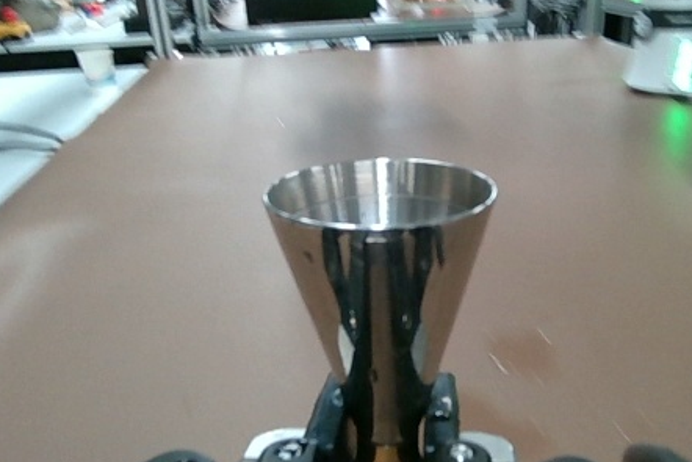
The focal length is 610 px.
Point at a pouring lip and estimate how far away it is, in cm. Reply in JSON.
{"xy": [482, 177], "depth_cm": 13.5}
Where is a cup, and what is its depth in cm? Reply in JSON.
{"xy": [94, 60], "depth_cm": 123.7}
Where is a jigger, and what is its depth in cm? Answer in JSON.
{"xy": [379, 235], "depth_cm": 10.9}
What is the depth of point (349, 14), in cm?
223.1
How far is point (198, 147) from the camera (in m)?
0.861
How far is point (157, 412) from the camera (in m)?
0.370
